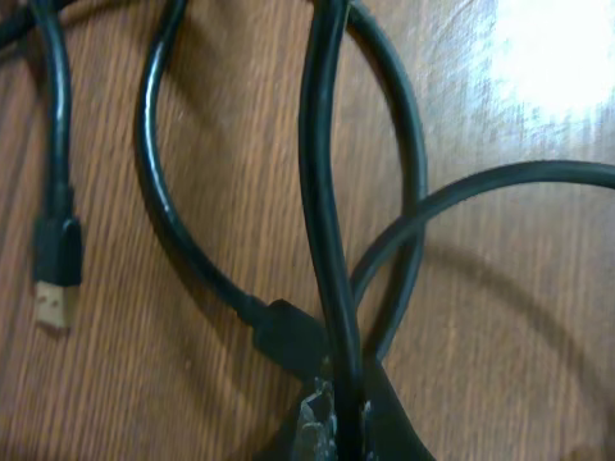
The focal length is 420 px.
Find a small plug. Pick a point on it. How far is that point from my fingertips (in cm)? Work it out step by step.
Where the fingertips would meet: at (351, 378), depth: about 9.5 cm
Small plug: at (57, 258), depth: about 12.5 cm
Ahead = object depth - fingertip depth = 12.5 - 9.5 = 3.0 cm
Right of the fingertips: about -9.0 cm
Down from the fingertips: about -2.6 cm
Total distance = sqrt(ahead^2 + right^2 + down^2) = sqrt(3.0^2 + (-9.0)^2 + (-2.6)^2) = 9.8 cm
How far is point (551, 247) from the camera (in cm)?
13.4
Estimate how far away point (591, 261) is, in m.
0.13
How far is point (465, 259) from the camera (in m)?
0.13
